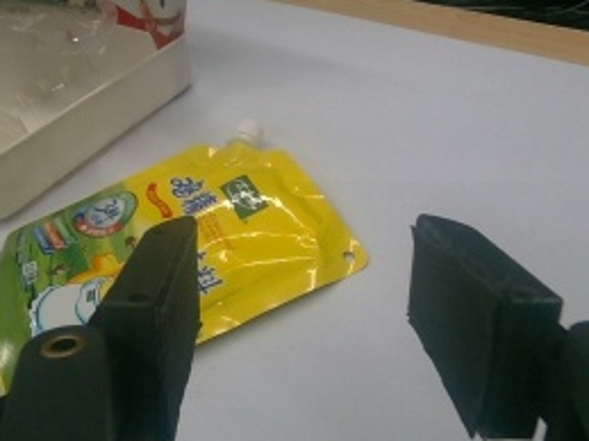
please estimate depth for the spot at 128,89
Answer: 371 millimetres.
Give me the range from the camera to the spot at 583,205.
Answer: 296 millimetres.
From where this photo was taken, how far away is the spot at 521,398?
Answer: 74 millimetres.
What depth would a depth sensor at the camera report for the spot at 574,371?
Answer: 64 millimetres.
